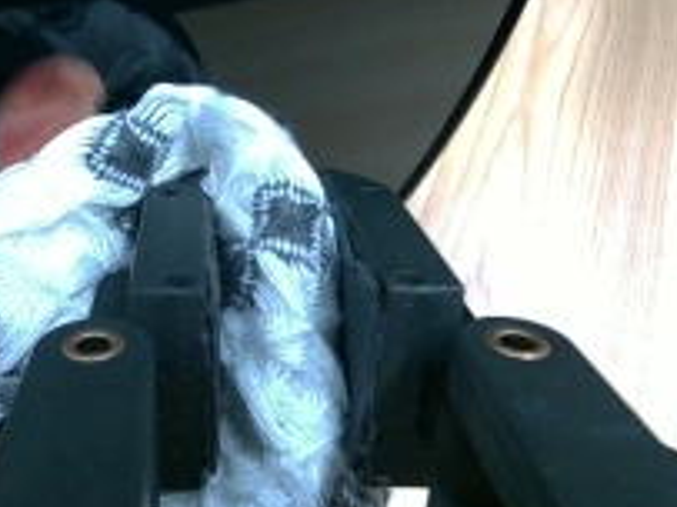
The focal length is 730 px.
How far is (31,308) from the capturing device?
0.279 feet

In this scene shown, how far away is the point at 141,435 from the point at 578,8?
0.658ft

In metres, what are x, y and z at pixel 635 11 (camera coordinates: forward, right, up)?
(0.223, 0.083, 0.069)

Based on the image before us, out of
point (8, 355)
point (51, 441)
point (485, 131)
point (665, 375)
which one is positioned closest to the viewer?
point (51, 441)

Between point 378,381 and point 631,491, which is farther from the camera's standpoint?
point 378,381

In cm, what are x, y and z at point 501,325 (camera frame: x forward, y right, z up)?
(8.2, 1.7, -0.8)

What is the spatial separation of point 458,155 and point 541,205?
0.023 metres

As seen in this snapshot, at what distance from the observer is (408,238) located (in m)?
0.094

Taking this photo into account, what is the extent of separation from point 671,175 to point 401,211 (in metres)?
0.121

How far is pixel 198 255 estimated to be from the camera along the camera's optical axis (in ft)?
0.268

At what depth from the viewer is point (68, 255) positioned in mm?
89

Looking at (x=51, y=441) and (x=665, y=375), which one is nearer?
(x=51, y=441)

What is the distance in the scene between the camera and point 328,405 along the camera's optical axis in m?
0.090

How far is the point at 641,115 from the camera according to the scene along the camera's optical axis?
205 millimetres

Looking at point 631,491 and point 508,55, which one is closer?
point 631,491

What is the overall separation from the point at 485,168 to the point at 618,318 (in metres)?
0.046

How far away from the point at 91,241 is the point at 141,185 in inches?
0.44

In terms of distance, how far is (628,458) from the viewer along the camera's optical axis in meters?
0.064

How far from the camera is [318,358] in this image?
9.1 centimetres

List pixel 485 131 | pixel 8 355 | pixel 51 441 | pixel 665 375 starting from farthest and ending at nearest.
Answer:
pixel 485 131, pixel 665 375, pixel 8 355, pixel 51 441

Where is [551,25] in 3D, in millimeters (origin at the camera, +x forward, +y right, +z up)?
(216, 58, 64)

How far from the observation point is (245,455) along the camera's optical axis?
0.087 metres

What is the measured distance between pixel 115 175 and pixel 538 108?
0.444 feet
